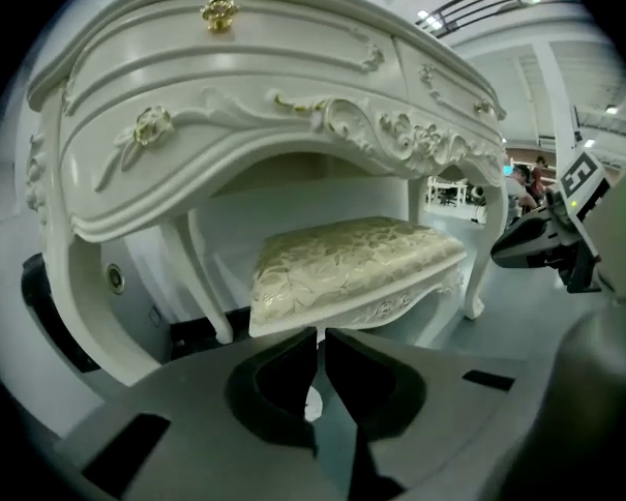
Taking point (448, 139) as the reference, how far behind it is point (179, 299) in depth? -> 35.4 cm
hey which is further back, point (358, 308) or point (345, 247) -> point (345, 247)
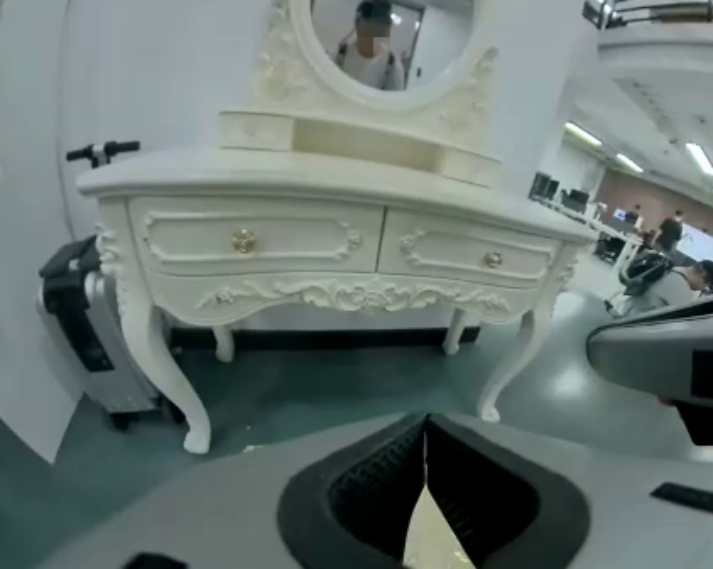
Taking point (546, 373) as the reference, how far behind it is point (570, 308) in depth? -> 60.3 cm
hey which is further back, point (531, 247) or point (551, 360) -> point (551, 360)
